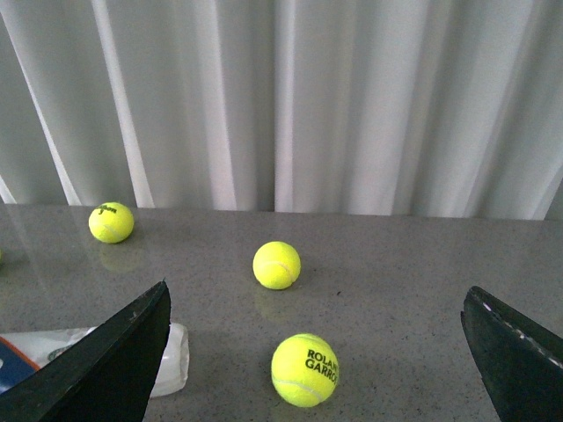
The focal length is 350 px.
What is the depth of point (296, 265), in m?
0.493
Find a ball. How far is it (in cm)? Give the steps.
Pixel: (276, 264)
Endpoints: (259, 248), (293, 281)
Apparent size = sqrt((293 - 259)^2 + (281 - 248)^2) = 47 px
Real size: about 6.7 cm
Distance = focal length * real size / apparent size = 350 * 6.7 / 47 = 49.9 cm
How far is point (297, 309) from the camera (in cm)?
47.8
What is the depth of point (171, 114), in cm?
64.6
